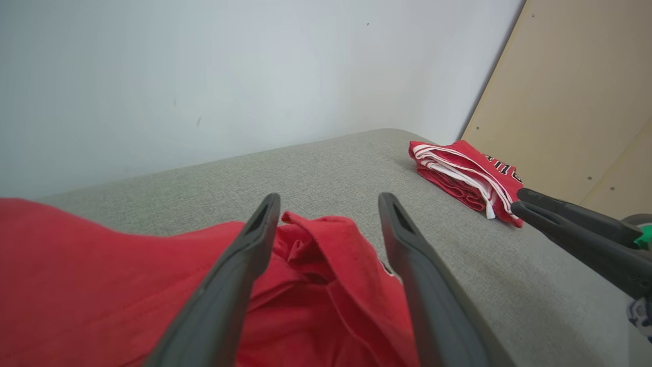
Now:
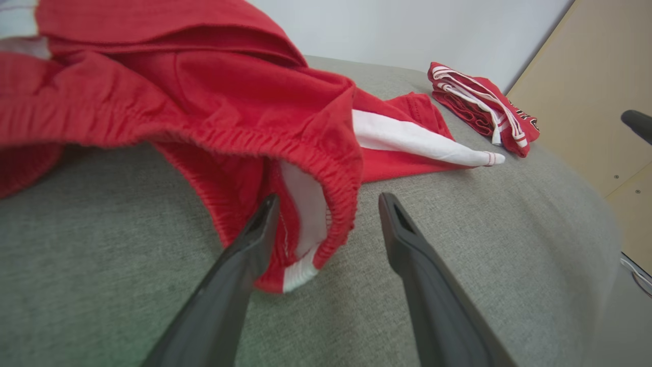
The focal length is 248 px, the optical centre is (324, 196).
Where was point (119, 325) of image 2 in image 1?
out of view
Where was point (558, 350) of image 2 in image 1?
out of view
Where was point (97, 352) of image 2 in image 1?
out of view
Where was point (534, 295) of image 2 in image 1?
out of view
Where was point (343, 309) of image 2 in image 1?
out of view
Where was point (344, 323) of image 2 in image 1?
out of view
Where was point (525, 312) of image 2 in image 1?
out of view
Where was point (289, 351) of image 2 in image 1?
out of view
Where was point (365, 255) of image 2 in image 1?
out of view
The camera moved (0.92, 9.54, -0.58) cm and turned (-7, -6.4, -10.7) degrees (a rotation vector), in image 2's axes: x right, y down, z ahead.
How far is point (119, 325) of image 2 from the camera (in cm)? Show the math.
In image 1: out of view, so can't triangulate
Depth ~ 8.0 cm
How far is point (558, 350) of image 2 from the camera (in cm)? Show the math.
In image 1: out of view, so can't triangulate
Depth ~ 13.8 cm
